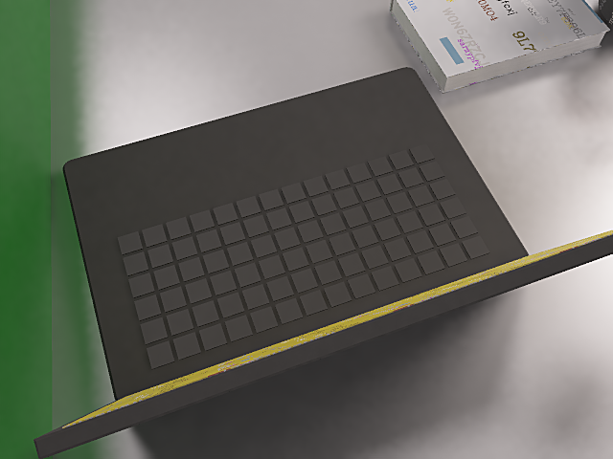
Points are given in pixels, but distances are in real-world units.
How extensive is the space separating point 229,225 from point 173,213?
0.046 m

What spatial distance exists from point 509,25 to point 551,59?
52mm

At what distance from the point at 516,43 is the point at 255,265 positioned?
12.72 inches

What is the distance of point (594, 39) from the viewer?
0.610 meters

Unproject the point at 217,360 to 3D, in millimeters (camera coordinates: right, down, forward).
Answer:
(-62, 91, 449)

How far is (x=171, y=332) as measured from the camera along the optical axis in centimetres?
45.8

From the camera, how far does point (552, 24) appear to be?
1.989ft

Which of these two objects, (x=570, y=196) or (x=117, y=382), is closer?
(x=117, y=382)

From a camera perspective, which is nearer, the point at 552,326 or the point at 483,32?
the point at 552,326

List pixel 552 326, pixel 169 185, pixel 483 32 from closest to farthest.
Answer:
pixel 552 326, pixel 169 185, pixel 483 32

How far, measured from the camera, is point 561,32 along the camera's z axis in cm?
60.1

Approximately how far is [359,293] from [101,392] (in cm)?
19.5

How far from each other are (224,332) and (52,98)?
0.936ft

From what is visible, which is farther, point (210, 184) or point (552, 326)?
point (210, 184)

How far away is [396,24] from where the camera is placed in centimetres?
63.5

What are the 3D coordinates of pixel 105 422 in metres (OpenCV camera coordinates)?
(-0.077, 0.074, 0.248)

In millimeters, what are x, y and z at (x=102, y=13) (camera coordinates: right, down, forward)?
(-201, -213, 638)

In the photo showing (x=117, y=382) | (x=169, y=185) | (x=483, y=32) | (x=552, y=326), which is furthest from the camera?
(x=483, y=32)

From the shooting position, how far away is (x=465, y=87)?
594mm

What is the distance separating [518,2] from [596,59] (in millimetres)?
92

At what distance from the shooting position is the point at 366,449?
1.416ft

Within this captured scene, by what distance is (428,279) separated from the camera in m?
0.482

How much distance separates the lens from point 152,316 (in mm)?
465
